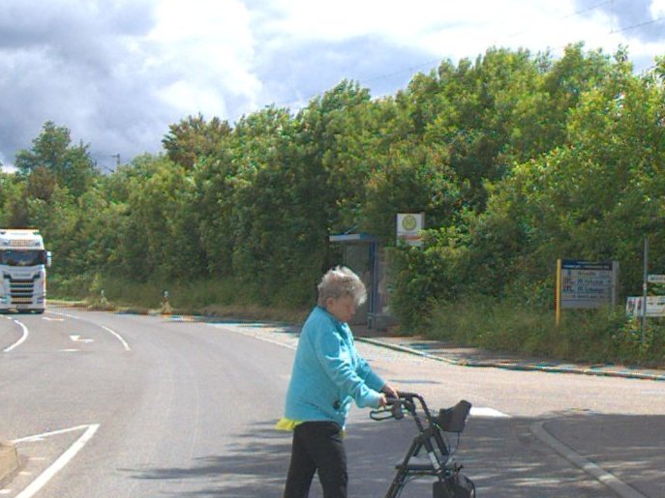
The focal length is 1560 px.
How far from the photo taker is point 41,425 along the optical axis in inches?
655

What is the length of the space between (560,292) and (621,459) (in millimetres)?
23019

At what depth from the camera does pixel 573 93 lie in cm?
4076

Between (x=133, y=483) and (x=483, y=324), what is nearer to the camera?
(x=133, y=483)

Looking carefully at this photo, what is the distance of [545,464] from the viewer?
1291 centimetres

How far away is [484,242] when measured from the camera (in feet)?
142

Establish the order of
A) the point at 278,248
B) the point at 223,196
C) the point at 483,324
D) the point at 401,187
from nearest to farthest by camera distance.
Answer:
the point at 483,324
the point at 401,187
the point at 278,248
the point at 223,196

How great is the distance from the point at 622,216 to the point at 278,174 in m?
27.4

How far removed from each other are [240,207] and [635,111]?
4199 centimetres

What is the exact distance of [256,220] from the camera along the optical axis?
239 ft

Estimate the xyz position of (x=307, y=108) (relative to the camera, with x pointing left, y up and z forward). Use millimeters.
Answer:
(1028, 5593, 65472)

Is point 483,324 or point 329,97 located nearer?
point 483,324

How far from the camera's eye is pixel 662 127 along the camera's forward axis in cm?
3568

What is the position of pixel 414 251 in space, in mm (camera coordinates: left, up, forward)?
(-2378, -83, 45245)

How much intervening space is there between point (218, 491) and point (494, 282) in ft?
105

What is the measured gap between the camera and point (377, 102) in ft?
203

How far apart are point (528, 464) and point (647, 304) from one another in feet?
72.0

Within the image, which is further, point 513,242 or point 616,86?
point 513,242

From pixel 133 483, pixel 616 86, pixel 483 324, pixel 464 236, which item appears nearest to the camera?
pixel 133 483

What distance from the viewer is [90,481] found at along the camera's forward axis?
38.5 ft

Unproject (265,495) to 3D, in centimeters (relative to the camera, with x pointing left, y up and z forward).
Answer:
(47, -168, 1112)

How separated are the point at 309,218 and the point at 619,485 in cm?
5101

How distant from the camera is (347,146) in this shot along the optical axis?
57.6 m
